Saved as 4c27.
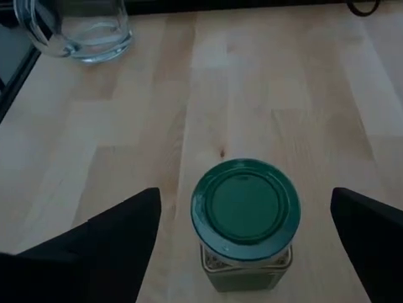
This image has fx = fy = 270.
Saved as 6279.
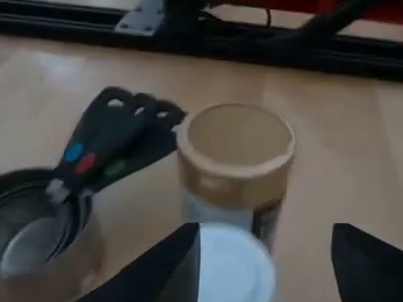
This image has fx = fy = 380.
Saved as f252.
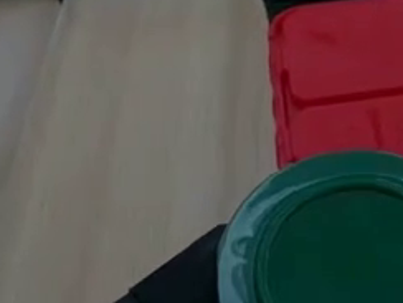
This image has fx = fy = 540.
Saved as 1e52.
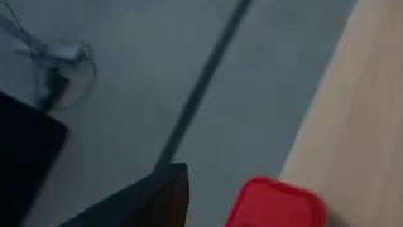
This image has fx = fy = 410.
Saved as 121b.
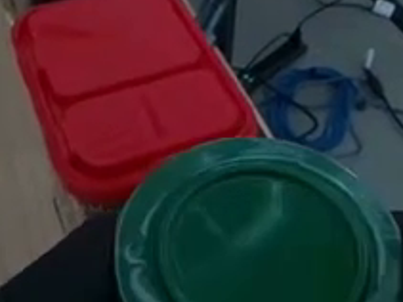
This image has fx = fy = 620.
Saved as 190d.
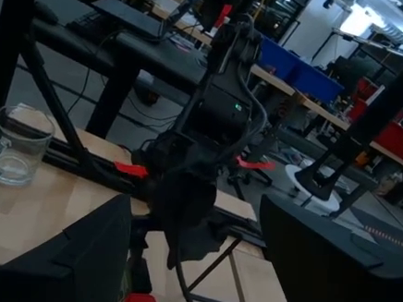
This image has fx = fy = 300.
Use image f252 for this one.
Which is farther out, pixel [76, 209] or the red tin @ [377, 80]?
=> pixel [76, 209]
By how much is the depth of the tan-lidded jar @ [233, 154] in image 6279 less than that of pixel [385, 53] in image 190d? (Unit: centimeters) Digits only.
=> 492.6
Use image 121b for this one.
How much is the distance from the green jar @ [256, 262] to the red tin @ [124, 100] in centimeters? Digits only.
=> 6.8
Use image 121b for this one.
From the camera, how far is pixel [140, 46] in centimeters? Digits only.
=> 15.9
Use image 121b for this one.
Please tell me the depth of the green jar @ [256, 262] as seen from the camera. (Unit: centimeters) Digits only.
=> 9.1
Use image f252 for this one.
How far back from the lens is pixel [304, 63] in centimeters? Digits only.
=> 14.1
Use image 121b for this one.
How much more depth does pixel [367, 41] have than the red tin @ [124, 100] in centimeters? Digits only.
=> 151.8
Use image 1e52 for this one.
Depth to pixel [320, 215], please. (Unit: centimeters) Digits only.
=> 17.3
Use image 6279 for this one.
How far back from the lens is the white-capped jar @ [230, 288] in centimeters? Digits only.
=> 12.6
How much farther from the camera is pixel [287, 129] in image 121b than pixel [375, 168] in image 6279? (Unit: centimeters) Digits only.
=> 111.2
